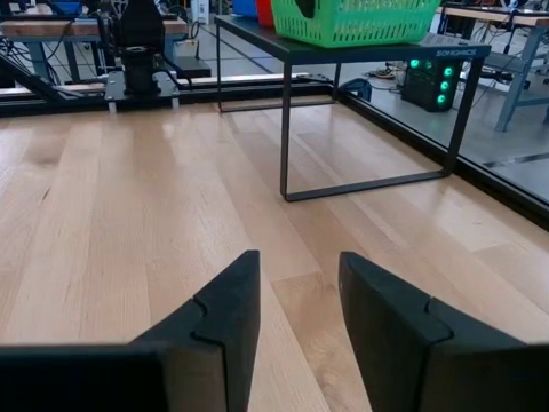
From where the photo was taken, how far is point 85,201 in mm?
391

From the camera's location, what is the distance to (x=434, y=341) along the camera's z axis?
0.197ft

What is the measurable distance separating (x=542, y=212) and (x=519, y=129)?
330.9 cm

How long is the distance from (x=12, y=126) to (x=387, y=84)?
3938 mm

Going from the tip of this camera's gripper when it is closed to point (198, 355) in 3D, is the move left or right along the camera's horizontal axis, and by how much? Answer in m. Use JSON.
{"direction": "left", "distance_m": 0.018}

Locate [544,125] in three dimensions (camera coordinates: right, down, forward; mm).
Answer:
(2330, -695, 3202)

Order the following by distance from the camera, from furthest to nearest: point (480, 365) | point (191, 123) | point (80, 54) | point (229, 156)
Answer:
point (80, 54), point (191, 123), point (229, 156), point (480, 365)

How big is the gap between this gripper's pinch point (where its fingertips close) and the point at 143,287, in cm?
21.7

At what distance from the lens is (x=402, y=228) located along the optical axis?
1.219 feet

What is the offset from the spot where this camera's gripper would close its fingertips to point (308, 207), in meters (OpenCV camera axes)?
(0.027, -0.016, 0.287)

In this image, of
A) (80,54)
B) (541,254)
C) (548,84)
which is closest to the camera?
(541,254)

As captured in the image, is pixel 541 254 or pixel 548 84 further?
pixel 548 84

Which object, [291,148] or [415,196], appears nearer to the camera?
[415,196]

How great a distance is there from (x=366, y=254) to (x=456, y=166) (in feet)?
0.73

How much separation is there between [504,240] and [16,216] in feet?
1.57

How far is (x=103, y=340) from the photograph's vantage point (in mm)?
246

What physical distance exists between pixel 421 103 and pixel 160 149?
3303mm

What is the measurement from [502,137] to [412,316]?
3421mm

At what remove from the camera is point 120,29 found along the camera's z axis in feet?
1.86

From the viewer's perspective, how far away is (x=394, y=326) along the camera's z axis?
0.237 feet

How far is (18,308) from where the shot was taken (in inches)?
10.48

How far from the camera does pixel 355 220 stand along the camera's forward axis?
381 mm

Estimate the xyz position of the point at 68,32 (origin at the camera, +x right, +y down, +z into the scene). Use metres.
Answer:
(-0.925, -0.776, 1.635)

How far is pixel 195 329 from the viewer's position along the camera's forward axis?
0.202 feet

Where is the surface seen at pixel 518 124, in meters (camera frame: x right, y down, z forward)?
(2.108, -0.707, 3.210)

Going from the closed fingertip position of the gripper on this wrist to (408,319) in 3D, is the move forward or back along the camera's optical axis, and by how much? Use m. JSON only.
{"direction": "back", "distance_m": 0.042}

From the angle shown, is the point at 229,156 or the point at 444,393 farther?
the point at 229,156
